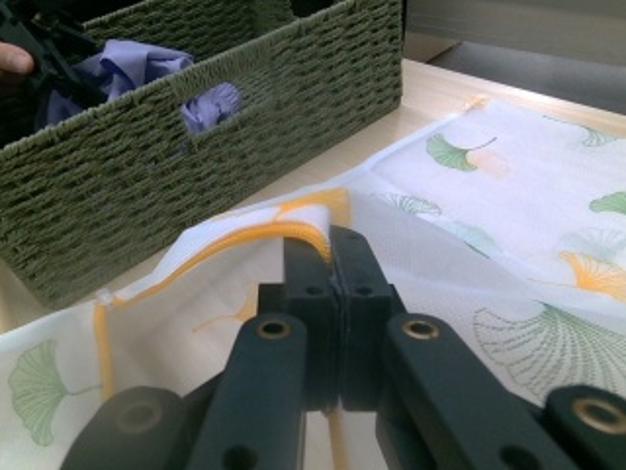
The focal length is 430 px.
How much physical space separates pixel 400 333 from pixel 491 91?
436 mm

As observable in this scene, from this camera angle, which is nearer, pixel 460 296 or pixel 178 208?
pixel 460 296

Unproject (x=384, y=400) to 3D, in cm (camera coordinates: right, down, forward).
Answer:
(1.2, 2.9, 7.5)

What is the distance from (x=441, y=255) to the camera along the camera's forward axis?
0.289 metres

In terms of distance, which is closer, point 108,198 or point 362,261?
point 362,261

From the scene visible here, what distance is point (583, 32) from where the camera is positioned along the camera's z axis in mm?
1305

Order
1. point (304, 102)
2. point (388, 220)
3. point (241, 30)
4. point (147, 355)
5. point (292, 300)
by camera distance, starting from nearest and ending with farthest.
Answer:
point (292, 300), point (147, 355), point (388, 220), point (304, 102), point (241, 30)

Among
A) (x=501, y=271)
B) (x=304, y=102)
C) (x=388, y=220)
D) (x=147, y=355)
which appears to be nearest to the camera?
(x=147, y=355)

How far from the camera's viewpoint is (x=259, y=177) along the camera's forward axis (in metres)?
0.364

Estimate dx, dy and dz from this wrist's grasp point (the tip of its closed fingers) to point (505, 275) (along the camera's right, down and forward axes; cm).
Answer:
(11.8, 1.8, 15.8)

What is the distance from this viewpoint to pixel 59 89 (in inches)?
13.98

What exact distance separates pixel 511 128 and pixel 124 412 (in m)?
0.402

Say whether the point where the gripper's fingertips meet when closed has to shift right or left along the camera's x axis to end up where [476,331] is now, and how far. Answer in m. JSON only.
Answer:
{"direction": "right", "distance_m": 0.090}

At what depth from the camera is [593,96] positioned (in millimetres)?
1285

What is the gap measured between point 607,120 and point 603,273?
0.182m

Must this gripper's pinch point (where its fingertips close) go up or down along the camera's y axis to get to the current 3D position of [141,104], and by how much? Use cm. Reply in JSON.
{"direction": "up", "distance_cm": 9.3}

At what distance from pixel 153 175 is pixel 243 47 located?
11.3 centimetres

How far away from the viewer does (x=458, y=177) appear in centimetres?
34.6

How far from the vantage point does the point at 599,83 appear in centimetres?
132.3

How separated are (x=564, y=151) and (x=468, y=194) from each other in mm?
91

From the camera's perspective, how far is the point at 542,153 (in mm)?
352

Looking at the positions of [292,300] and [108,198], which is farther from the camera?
[108,198]

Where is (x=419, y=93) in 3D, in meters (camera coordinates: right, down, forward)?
(0.112, -0.151, 0.459)

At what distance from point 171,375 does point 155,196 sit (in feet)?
0.441

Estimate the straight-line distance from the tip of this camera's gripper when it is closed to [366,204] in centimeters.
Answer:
22.8

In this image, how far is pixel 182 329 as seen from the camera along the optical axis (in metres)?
0.257

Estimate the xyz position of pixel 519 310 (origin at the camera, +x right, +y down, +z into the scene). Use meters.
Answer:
(0.117, 0.043, 0.250)
